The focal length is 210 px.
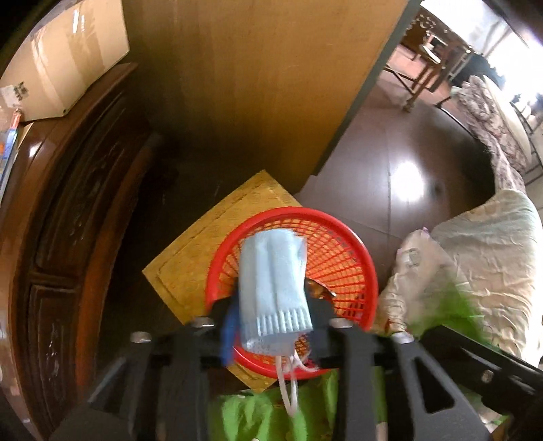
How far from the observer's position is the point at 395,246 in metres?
0.66

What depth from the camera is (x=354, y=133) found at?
0.80m

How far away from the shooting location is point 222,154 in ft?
1.88

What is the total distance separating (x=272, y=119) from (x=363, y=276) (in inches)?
14.09

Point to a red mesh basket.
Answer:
(343, 258)

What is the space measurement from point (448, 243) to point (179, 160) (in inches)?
35.21

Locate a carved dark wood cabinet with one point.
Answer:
[68, 217]

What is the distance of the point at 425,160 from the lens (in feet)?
2.74

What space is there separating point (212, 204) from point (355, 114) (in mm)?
457

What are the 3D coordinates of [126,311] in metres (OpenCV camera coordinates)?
(-0.440, 0.247, 0.488)

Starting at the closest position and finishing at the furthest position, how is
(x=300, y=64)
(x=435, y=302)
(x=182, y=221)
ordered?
(x=300, y=64), (x=435, y=302), (x=182, y=221)

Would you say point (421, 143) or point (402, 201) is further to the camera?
point (421, 143)

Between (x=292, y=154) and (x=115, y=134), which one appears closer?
(x=115, y=134)

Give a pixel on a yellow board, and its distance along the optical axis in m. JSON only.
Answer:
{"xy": [190, 251], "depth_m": 0.407}

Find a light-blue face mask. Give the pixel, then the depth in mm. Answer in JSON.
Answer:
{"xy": [275, 285], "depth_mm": 95}

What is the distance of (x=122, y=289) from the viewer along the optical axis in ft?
1.65

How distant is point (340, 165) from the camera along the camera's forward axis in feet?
2.40

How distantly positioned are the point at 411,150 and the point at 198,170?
1.00m

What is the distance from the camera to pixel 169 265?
15.48 inches

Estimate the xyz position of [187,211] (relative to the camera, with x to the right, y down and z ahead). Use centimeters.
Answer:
(-25.3, -5.6, 59.2)

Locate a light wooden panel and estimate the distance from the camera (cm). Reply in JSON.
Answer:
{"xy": [258, 75], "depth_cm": 30.3}

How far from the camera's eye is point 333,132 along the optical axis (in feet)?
1.31

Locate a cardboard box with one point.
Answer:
[64, 58]
